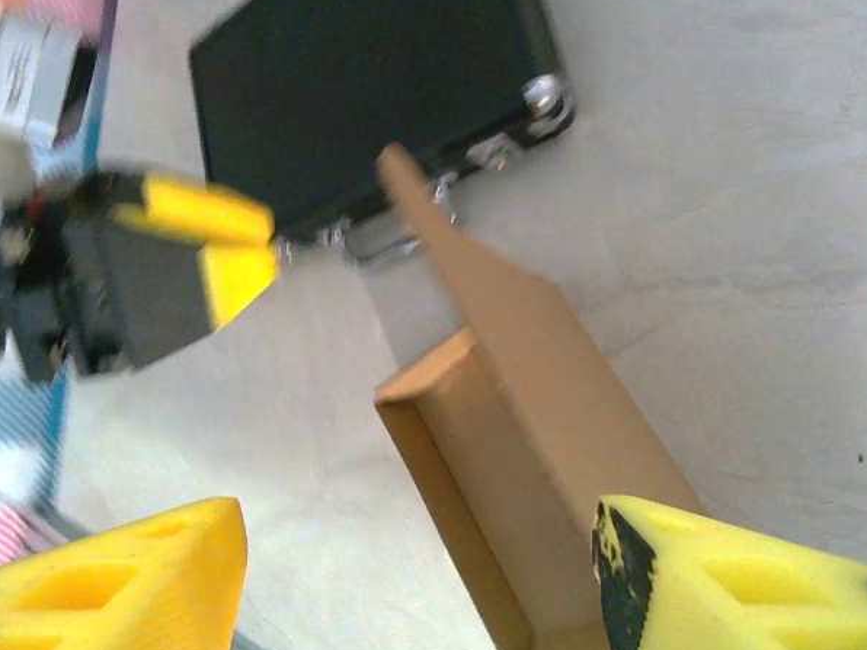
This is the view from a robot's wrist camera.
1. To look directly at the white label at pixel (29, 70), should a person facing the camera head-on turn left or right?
Right
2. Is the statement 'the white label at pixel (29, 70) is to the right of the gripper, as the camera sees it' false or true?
False
